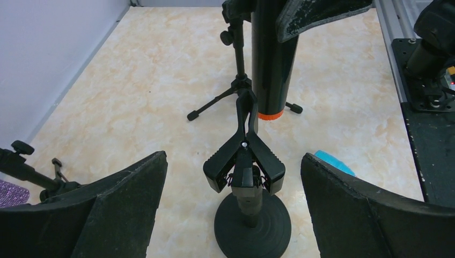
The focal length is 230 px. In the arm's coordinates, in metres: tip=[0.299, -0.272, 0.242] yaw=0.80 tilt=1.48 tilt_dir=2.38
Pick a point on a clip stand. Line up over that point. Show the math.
Clip stand: pixel (251, 217)
Spot straight below the gripper: (231, 159)
Offset right in the picture ≈ 0.001 m
Offset up in the picture ≈ 0.005 m (measured parallel to the ground, though from here the point appears below the landing spot)
Picture right, in the arm's axes = (cos(yaw), sin(yaw)) = (cos(0.80), sin(0.80)) = (0.697, 0.717)
Picture up, in the arm's axes = (-sin(yaw), cos(yaw)) = (-0.717, 0.697)
Move = offset right × picture right + offset up × picture up = 0.001 × (0.697, 0.717) + 0.005 × (-0.717, 0.697) = (-0.003, 0.004) m
New position = tip + move = (0.299, -0.272) + (-0.003, 0.004) = (0.296, -0.268) m
Length of the move = √((-0.003)² + 0.004²) = 0.005 m
Lined up before the move (within 0.02 m)? 0.005 < 0.02, so yes
